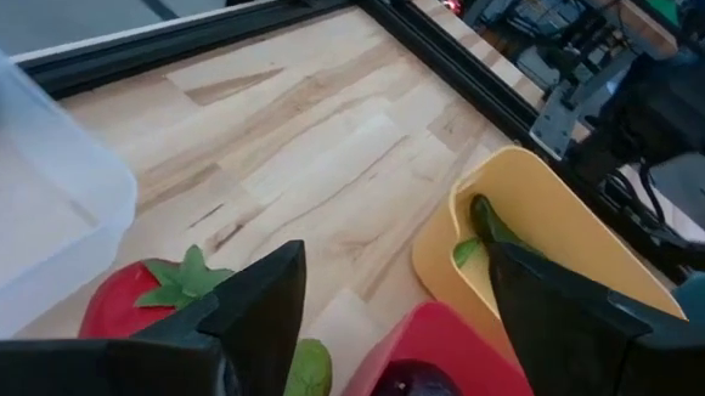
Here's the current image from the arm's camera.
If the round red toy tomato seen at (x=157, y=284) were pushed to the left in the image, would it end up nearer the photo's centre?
no
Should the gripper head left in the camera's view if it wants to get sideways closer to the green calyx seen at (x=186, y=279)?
yes
